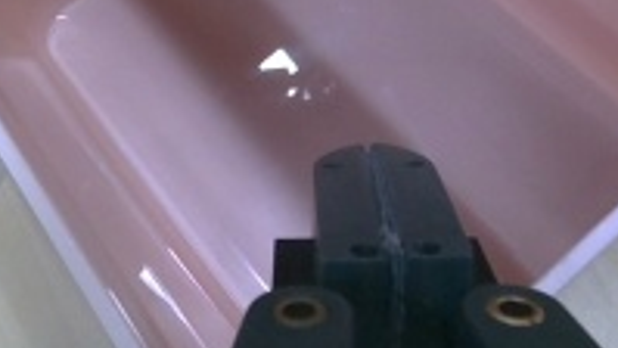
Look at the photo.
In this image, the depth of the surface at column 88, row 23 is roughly 0.271 m.
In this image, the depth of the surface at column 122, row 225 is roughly 0.236 m.
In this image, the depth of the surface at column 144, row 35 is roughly 0.265 m.
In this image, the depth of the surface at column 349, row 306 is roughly 0.073 m.
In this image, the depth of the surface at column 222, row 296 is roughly 0.226 m.
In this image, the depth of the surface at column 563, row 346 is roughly 0.066 m.
